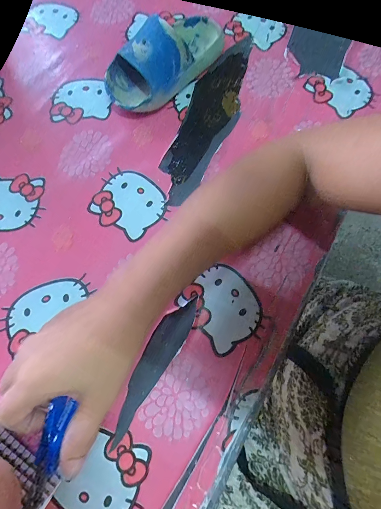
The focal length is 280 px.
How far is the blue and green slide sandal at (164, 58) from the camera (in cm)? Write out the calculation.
Edge pixels: (115, 105), (204, 16)
Physical size ≈ 15.5 cm
Size in pixels = √((204 − 115)² + (105 − 16)²) = 126 px
Distance from the camera = focal length × physical size ÷ size in pixels = 280 × 15.5 ÷ 126 = 34.4 cm
